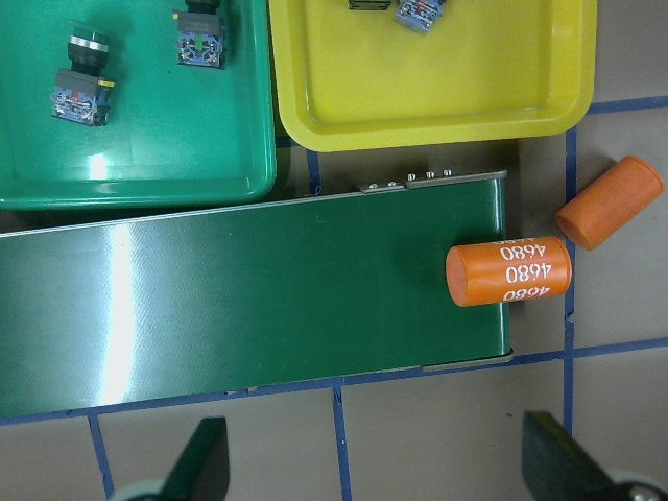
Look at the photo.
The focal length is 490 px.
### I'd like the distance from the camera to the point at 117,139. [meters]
0.418

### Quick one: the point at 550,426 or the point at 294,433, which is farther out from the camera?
point at 294,433

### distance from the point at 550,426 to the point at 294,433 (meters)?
0.401

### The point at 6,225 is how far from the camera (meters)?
0.434

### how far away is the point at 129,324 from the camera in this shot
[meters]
0.387

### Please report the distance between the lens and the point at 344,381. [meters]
0.483

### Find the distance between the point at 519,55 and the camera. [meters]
0.419

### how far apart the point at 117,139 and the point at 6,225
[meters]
0.131

